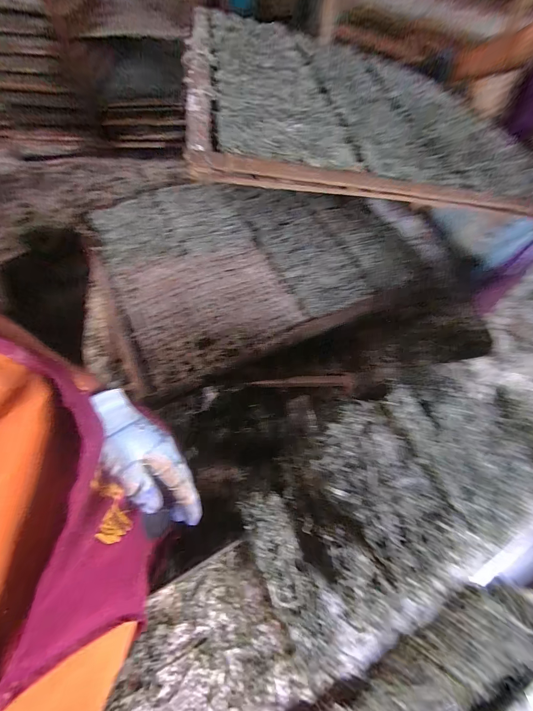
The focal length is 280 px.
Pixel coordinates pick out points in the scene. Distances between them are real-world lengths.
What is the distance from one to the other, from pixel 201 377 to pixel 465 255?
3.711 ft

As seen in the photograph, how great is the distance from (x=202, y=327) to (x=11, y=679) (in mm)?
683

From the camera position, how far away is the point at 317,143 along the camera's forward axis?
47.9cm

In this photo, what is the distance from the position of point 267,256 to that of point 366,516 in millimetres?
773

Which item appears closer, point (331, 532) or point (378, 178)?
point (331, 532)

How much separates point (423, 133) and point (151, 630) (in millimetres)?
1108

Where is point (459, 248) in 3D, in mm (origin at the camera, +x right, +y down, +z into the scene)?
(758, -422, 1127)

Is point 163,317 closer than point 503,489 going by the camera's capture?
No

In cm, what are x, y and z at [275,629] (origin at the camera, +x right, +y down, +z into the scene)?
(1.0, 36.6, 37.8)

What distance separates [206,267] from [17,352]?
28.79 inches

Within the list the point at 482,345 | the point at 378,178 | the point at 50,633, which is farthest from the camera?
the point at 482,345

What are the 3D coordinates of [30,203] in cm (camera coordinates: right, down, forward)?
(-174.2, -111.9, 206.0)

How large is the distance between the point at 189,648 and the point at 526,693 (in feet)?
1.45

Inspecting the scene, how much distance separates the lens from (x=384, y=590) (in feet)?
1.20

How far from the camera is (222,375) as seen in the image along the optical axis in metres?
0.73

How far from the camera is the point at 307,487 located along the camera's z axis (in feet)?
1.37

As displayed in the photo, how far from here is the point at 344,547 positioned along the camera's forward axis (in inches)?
14.94

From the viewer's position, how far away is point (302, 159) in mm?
458

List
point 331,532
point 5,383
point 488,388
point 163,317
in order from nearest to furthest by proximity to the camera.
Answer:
point 5,383 → point 331,532 → point 488,388 → point 163,317

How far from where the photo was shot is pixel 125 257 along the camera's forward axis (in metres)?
0.88

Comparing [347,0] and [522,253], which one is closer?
[522,253]

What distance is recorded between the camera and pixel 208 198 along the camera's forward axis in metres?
1.02
